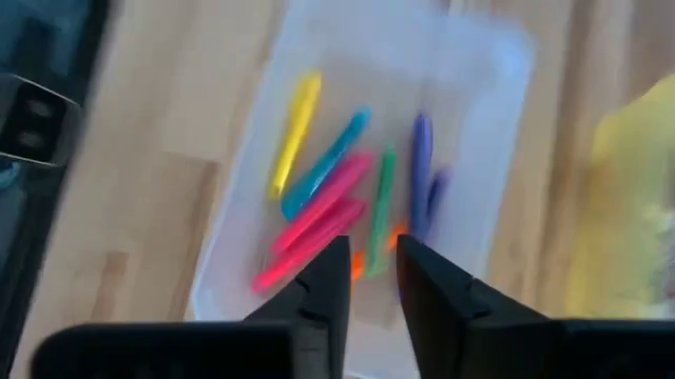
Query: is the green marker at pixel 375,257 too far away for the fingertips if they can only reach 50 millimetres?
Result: Yes
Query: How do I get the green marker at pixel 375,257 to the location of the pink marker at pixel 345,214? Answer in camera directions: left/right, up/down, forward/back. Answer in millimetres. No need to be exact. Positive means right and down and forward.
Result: -19, -27, -2
